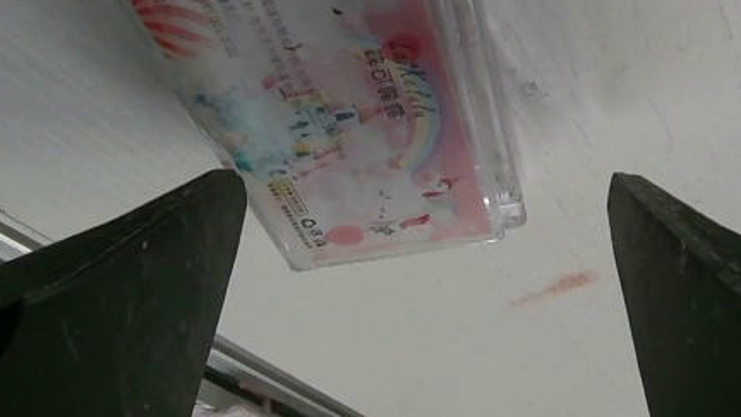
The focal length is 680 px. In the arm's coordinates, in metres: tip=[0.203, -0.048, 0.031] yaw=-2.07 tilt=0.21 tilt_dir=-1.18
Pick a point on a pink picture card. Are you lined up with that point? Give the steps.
Pink picture card: at (306, 33)
Where the gripper would land: (421, 172)
Error right in the image ≈ -0.020 m
Error up in the image ≈ 0.039 m
Image right, in the arm's axes = (cos(yaw), sin(yaw)) = (cos(-2.07), sin(-2.07)) = (-0.479, -0.878)
Image up, in the arm's axes = (-sin(yaw), cos(yaw)) = (0.878, -0.479)
Move = error right × image right + error up × image up = -0.020 × (-0.479, -0.878) + 0.039 × (0.878, -0.479) = (0.044, -0.001) m
New position = tip + move = (0.203, -0.048) + (0.044, -0.001) = (0.247, -0.049) m
Length of the move = √(0.044² + (-0.001)²) = 0.044 m
Lined up (within 0.02 m)? 0.044 ≥ 0.02, so no
